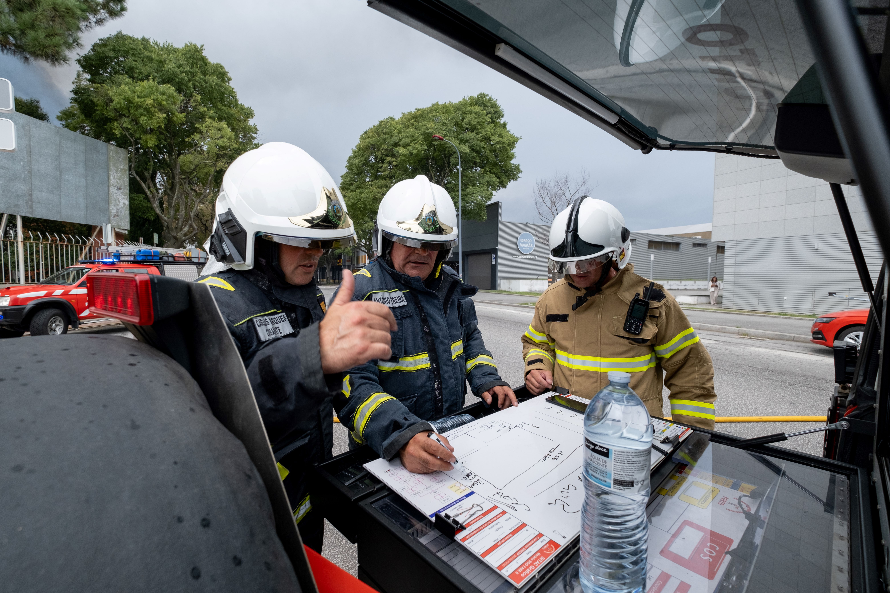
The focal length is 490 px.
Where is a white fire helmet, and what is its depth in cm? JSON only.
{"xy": [277, 204], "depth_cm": 131.1}
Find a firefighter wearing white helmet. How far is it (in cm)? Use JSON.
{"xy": [290, 306], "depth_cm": 137.1}
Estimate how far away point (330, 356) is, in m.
0.849
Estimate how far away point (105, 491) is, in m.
0.504
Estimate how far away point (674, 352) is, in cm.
173.1
